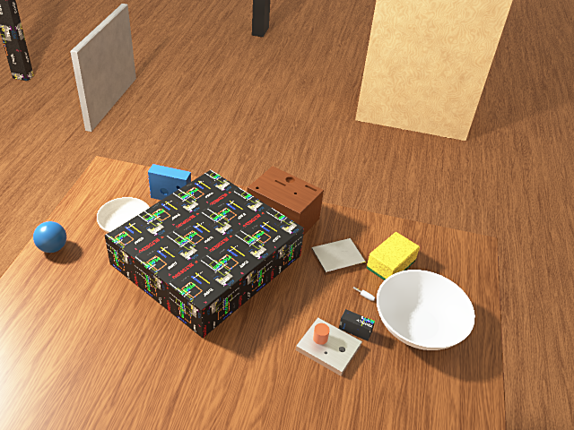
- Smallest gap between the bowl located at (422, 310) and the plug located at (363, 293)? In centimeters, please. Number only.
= 2.4
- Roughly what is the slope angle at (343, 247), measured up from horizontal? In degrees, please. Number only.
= 0
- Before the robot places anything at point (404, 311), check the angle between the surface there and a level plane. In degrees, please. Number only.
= 5
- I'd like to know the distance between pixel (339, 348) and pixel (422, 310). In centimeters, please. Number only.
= 17.9
